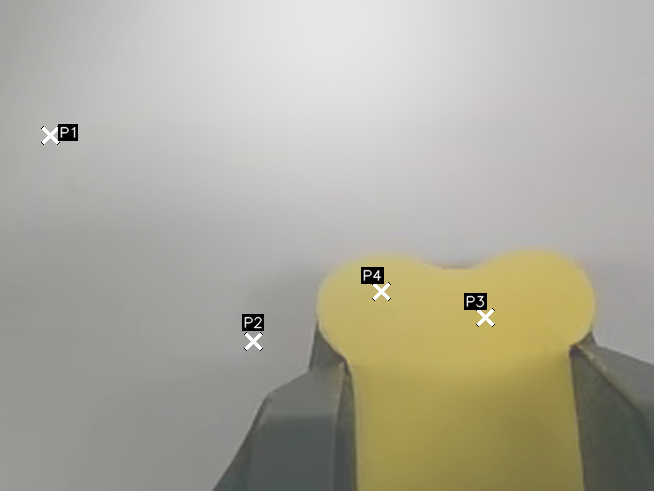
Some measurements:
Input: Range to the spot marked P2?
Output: 12.8 centimeters
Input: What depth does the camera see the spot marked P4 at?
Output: 10.2 centimeters
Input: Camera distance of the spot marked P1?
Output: 13.6 centimeters
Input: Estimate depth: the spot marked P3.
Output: 10.1 centimeters
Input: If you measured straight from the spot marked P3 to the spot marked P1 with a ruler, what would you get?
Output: 7.1 centimeters
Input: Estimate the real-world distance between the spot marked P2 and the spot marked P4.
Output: 3.1 centimeters
